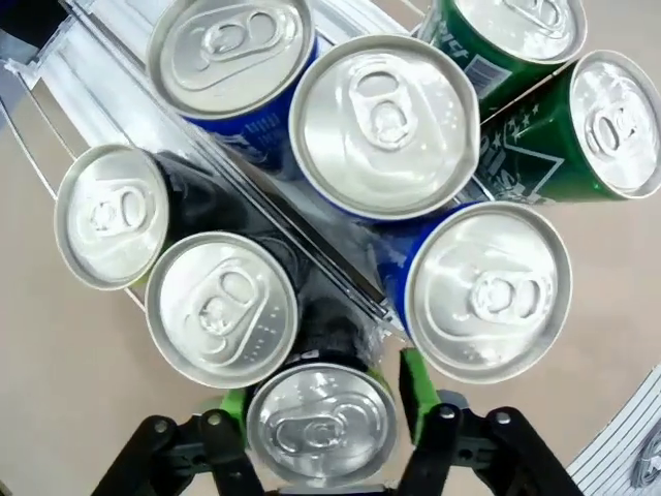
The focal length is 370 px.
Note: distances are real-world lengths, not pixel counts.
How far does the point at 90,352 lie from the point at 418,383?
0.867 ft

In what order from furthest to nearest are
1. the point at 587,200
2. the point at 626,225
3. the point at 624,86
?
the point at 626,225 > the point at 587,200 > the point at 624,86

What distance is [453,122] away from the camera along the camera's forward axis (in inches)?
3.72

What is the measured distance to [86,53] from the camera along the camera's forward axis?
0.746 feet

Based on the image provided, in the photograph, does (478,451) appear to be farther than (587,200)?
No

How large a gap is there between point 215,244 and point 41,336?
0.890ft

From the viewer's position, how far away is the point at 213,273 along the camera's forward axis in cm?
11.4

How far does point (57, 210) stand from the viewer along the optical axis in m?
0.112

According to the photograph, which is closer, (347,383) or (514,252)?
(514,252)

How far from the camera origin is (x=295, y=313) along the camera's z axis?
115 mm

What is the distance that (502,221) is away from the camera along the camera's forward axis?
93mm

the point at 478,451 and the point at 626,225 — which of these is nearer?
the point at 478,451

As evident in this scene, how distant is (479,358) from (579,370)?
227mm

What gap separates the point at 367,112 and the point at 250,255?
56 mm

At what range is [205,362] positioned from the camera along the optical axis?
0.390 feet

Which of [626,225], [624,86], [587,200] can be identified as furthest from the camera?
[626,225]

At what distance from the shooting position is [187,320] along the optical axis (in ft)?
0.384

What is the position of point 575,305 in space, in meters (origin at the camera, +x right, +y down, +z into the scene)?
(0.186, 0.042, 0.240)

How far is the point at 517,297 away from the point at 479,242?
0.020m

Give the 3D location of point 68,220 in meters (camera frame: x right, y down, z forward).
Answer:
(-0.100, -0.011, 0.117)

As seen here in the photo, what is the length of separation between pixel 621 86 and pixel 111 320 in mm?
331

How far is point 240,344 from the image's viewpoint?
0.117 metres

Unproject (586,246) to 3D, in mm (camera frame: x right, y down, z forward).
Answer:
(193, -3, 236)
